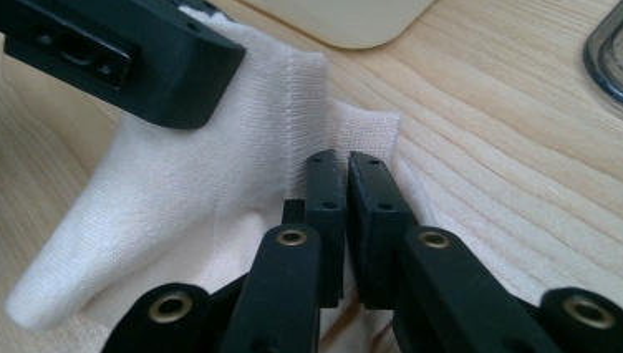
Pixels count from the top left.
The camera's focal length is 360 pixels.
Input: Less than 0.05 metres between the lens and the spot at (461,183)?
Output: no
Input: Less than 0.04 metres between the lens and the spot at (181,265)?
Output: no
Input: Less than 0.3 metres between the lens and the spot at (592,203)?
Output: yes
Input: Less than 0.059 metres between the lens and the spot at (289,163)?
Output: no
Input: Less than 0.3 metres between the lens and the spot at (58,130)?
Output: yes
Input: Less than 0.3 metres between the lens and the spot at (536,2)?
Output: yes
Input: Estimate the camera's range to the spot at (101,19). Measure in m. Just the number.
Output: 0.064
